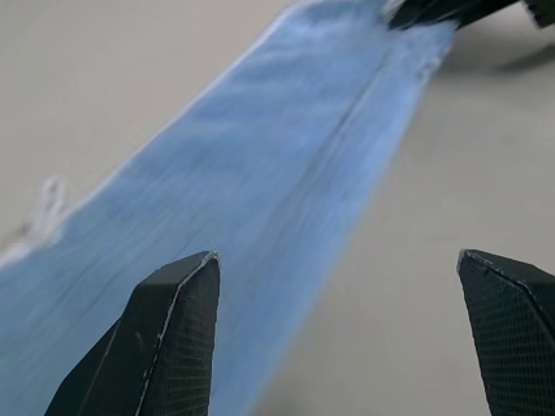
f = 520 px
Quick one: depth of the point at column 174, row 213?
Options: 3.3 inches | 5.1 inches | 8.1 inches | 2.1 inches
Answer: 8.1 inches
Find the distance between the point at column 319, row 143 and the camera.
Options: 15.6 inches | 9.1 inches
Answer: 9.1 inches
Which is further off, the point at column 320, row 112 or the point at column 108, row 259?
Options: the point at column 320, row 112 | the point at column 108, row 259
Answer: the point at column 320, row 112
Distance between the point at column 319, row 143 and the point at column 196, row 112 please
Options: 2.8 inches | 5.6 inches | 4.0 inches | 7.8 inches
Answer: 2.8 inches
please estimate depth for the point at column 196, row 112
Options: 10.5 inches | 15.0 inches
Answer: 10.5 inches
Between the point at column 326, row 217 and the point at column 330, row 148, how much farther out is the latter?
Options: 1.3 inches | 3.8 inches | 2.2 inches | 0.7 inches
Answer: 1.3 inches
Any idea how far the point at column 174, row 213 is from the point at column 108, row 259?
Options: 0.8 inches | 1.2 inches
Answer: 1.2 inches
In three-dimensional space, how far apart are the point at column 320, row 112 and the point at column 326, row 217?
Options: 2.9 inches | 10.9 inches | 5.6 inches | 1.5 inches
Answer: 2.9 inches
